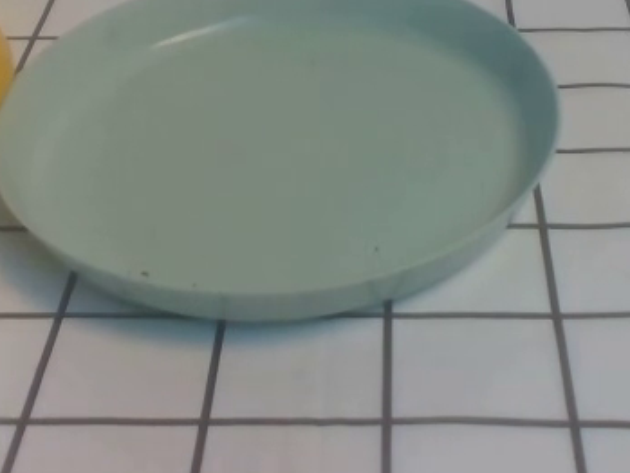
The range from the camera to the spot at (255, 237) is 13.9 inches.
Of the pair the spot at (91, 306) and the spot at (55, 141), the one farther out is the spot at (55, 141).
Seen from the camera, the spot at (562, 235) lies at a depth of 13.9 inches.
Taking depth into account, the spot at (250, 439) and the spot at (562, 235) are 4.9 inches apart.
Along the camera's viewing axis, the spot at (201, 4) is 17.6 inches out.
